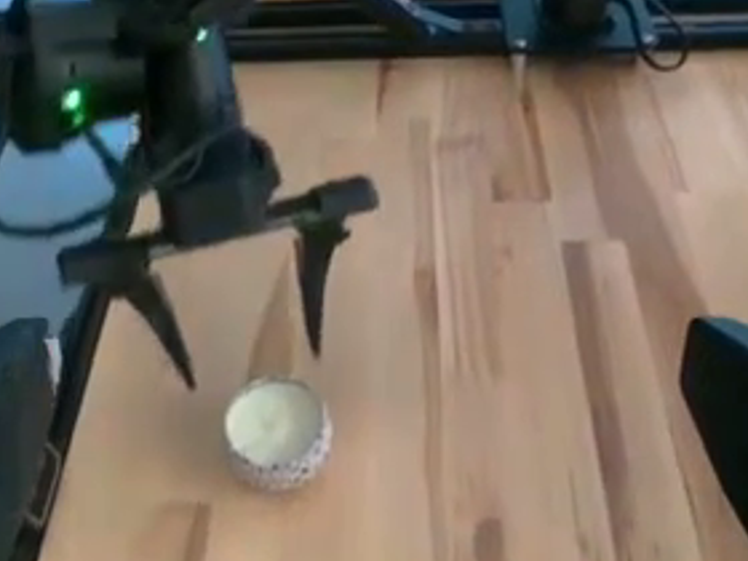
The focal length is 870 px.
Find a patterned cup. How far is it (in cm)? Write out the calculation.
Pixel: (273, 418)
Endpoints: (277, 378), (277, 492)
Size in the image = 492 - 378 = 114 px
Physical size: about 6.6 cm
Distance from the camera = focal length * physical size / size in the image = 870 * 6.6 / 114 = 50.4 cm
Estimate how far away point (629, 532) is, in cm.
46.8
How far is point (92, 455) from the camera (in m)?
0.528
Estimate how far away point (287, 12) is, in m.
0.831
